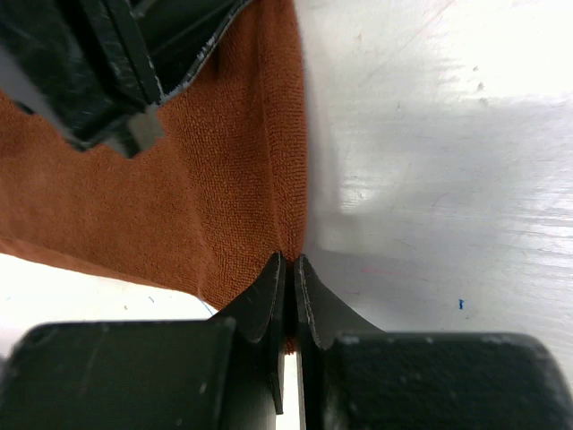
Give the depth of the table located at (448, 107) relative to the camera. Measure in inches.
4.6 inches
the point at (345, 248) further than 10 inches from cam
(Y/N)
N
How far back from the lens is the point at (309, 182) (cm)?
14.9 centimeters
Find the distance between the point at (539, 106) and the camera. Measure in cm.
10.5 centimeters
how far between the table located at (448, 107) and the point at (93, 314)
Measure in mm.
271 millimeters
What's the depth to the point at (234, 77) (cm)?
15.0 centimeters
